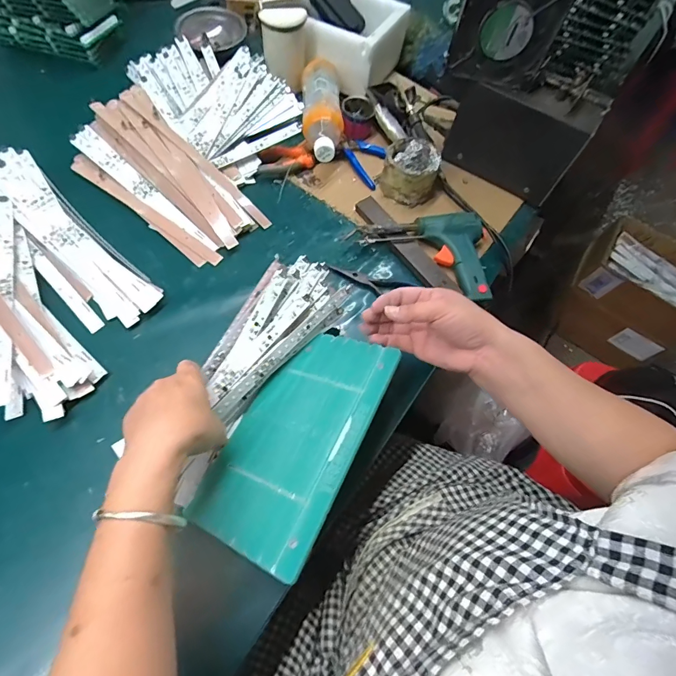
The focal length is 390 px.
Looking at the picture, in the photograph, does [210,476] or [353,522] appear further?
[353,522]

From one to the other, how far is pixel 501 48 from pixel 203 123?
0.43 m

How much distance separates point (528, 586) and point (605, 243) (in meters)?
1.16

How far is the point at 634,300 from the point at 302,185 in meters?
1.02

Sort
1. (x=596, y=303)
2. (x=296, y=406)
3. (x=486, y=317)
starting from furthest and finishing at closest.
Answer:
(x=596, y=303) → (x=296, y=406) → (x=486, y=317)

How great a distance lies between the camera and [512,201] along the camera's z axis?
2.064 feet

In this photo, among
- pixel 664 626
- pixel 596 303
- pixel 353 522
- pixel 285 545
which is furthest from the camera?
pixel 596 303

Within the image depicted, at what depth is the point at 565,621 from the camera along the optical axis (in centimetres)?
19.5

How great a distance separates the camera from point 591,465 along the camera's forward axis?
37.3cm

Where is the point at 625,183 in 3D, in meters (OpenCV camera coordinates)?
(1.233, -0.662, 1.667)

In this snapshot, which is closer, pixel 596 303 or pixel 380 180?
pixel 380 180

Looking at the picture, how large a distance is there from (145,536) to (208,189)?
0.45m

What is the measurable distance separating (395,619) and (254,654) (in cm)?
26.2

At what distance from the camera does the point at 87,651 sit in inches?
9.14

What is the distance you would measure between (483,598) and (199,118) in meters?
0.69

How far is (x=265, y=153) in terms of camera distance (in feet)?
2.01

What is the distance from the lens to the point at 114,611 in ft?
0.81

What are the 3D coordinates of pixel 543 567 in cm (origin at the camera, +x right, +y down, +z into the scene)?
(11.7, 13.1, 22.1)

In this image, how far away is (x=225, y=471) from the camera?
0.40m

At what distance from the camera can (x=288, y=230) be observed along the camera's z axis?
575 mm

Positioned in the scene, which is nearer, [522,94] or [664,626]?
[664,626]

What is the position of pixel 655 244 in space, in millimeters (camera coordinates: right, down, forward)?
(932, -274, 1141)

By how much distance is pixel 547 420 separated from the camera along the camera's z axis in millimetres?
377
